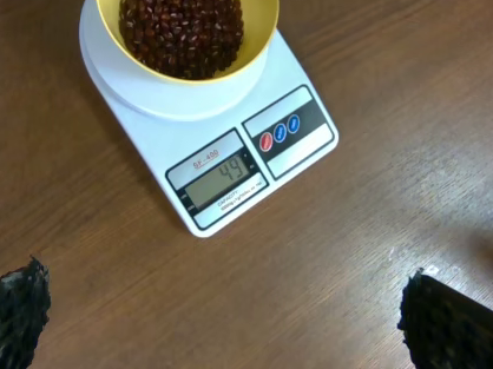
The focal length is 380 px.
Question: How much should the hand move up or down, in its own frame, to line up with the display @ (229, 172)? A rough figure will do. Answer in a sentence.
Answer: It's 7 cm down in the gripper's frame.

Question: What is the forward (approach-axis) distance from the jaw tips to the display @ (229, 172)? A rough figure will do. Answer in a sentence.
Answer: I'd say 20 cm.

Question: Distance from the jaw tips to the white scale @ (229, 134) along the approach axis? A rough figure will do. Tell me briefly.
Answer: Around 21 cm to go.

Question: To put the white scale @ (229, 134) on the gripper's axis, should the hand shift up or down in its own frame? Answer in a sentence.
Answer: It's down.

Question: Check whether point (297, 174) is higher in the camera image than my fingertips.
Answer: Yes.

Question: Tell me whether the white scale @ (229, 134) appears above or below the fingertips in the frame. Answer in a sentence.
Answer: In the frame, the white scale @ (229, 134) is above the fingertips.

